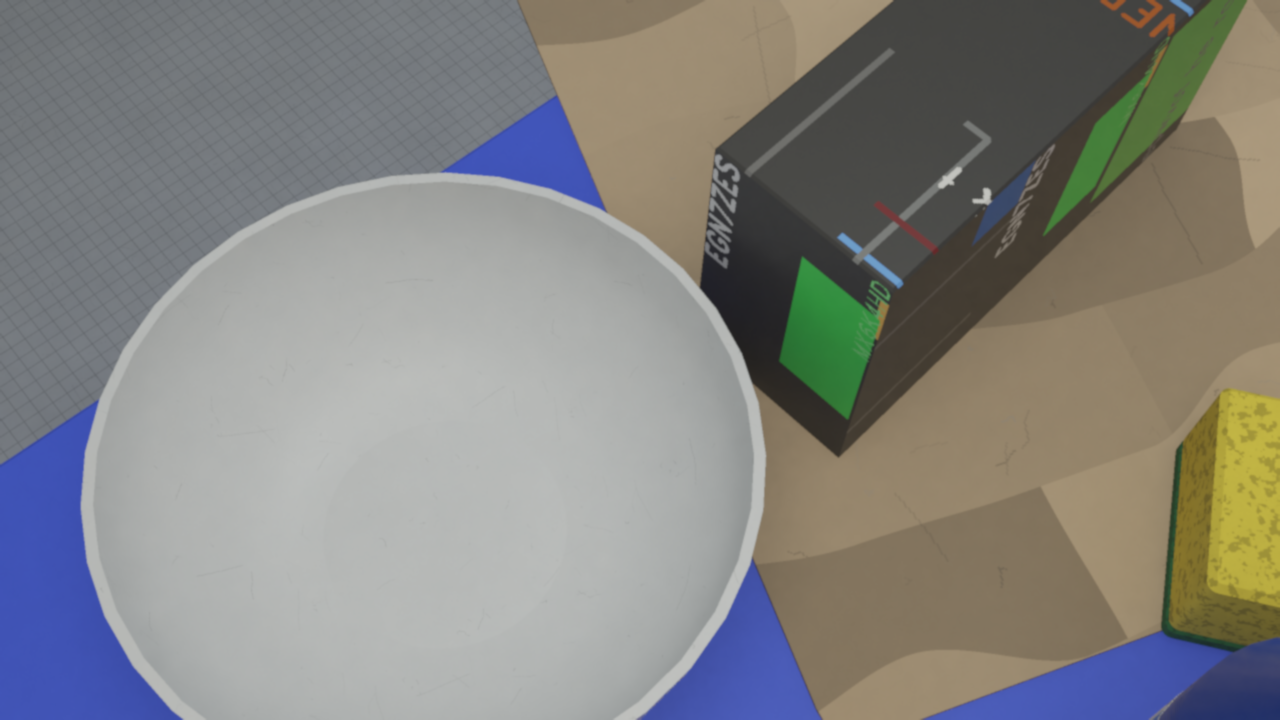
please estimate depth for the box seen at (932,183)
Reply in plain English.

The distance between the lens and the box seen at (932,183) is 39.0 centimetres.

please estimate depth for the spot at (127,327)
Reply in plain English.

The distance between the lens and the spot at (127,327) is 123.9 centimetres.

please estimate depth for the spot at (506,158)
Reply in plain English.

The distance between the lens and the spot at (506,158) is 51.3 centimetres.

